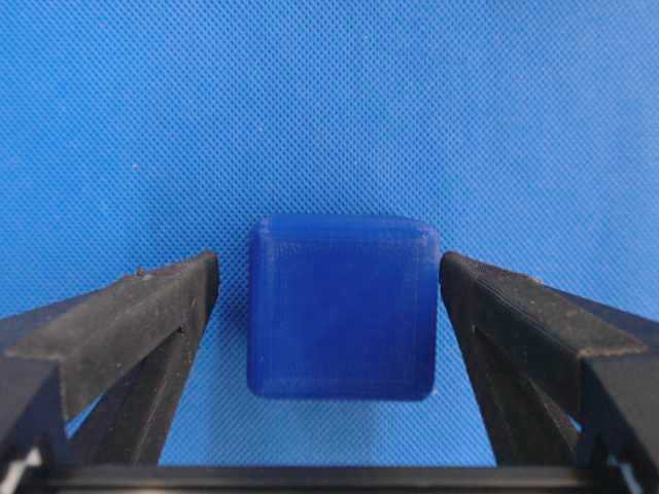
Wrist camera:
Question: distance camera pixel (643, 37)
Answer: around 0.170 metres

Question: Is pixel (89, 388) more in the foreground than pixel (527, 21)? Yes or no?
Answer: yes

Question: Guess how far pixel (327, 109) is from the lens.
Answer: around 0.169 metres

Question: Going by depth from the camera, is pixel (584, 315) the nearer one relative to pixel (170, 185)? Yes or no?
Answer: yes

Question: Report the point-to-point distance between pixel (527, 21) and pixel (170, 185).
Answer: around 0.102 metres

